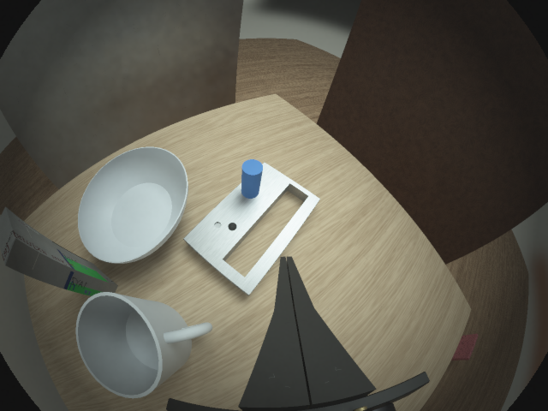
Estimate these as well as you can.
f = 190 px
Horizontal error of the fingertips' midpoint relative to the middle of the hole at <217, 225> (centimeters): 9.1
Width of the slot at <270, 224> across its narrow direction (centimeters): 3.3
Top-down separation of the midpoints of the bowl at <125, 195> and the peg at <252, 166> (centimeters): 16.6
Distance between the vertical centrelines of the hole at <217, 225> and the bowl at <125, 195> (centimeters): 12.5
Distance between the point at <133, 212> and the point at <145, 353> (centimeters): 19.2
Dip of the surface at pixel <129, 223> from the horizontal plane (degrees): 0
